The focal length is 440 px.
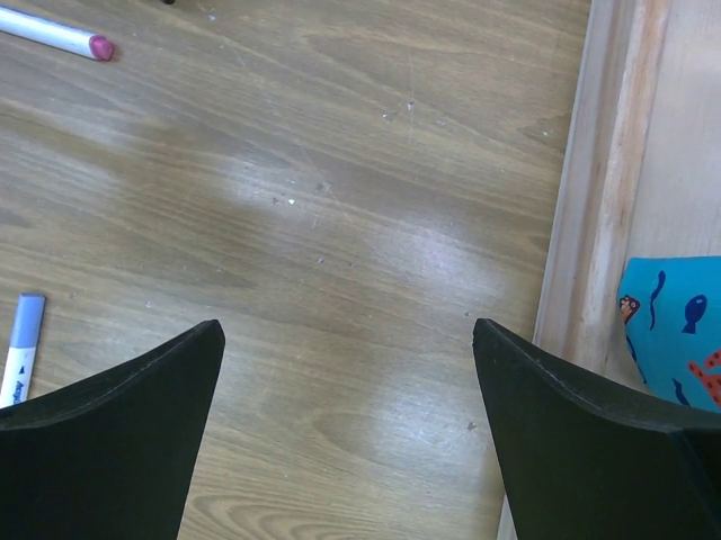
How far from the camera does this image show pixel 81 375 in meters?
0.260

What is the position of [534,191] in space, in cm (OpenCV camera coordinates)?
(10.0, -4.7, 25.7)

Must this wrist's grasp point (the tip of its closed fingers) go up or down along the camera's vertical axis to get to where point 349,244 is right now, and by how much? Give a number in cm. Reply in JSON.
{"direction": "up", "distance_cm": 3.6}

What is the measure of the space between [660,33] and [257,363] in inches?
10.46

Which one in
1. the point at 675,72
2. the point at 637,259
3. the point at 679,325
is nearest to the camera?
the point at 679,325

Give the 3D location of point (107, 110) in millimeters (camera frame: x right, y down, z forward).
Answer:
(-148, -94, 253)

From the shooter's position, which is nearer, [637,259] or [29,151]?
[637,259]

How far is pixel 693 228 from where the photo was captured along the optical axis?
0.832ft

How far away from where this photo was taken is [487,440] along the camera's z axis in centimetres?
26.4

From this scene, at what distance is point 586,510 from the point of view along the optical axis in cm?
7.4

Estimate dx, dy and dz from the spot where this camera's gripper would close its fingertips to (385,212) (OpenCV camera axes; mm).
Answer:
(19, -55, 108)

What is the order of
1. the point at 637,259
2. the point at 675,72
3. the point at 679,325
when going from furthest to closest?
the point at 675,72
the point at 637,259
the point at 679,325

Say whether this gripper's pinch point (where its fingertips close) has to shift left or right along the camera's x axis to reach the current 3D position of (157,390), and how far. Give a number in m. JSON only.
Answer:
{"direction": "left", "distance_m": 0.043}

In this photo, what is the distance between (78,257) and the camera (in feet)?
0.842

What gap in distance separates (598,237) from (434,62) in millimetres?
134

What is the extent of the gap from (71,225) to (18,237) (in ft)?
0.105

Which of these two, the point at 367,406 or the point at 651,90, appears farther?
the point at 367,406

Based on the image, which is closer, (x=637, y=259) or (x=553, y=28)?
(x=637, y=259)

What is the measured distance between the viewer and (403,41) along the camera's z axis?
252 mm

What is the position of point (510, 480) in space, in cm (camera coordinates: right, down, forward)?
(3.8, 5.3, 11.2)

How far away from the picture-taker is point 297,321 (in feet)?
0.851

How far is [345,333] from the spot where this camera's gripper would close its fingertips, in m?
0.112

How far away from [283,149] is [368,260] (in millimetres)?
81

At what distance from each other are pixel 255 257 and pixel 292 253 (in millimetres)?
22

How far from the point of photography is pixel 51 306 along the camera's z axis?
0.846 ft

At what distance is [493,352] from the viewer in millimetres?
125

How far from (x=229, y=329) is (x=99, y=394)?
0.174 metres
